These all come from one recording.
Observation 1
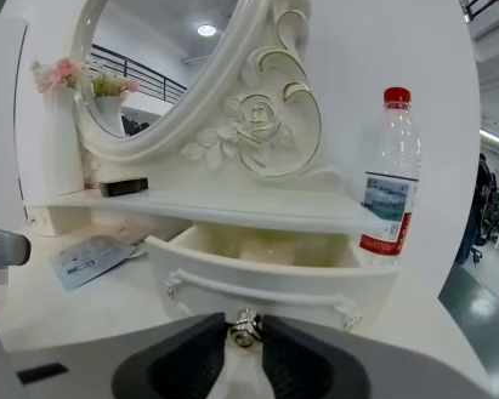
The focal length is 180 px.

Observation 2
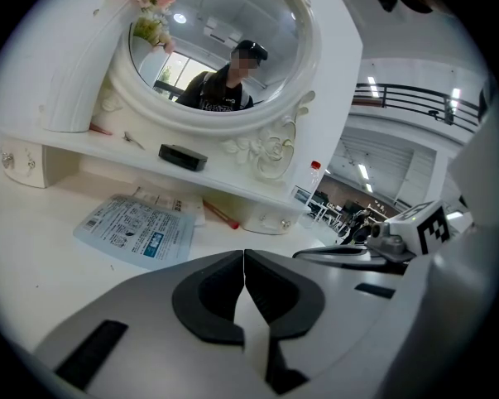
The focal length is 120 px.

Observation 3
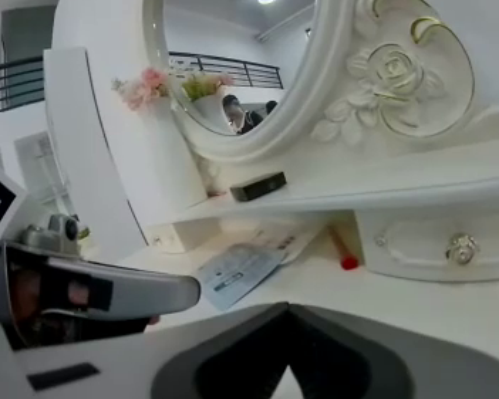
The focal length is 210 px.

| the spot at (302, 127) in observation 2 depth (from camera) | 36 cm. |
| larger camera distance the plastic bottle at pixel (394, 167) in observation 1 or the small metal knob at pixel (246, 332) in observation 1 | The plastic bottle. |
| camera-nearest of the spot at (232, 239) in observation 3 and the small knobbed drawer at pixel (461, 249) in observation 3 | The small knobbed drawer at pixel (461, 249) in observation 3. |
